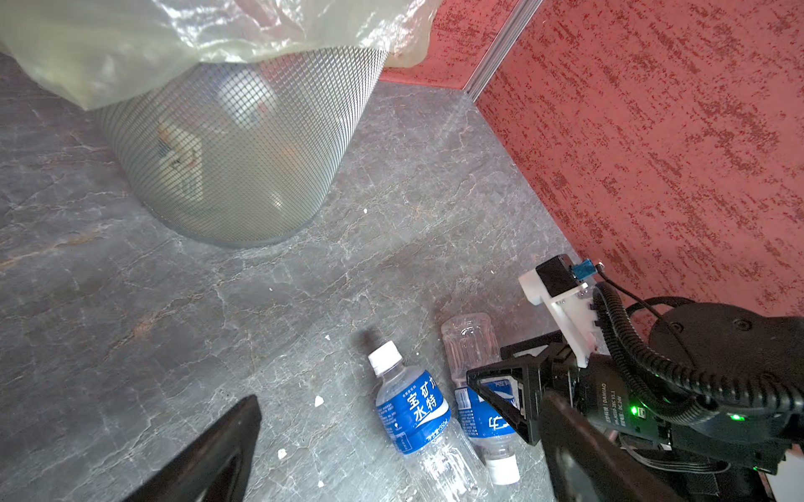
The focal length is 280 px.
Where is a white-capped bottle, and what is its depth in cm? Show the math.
Position in the image: (442, 464)
Edges: (394, 442), (450, 410)
Span in pixels = sqrt((450 - 394)**2 + (442 - 410)**2) = 64 px
Actual span ~ 5.9 cm
Depth = focal length * actual span / span in pixels = 280 * 5.9 / 64 = 25.8 cm
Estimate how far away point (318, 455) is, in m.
0.263
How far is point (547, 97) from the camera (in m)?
0.660
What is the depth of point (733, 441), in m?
0.162
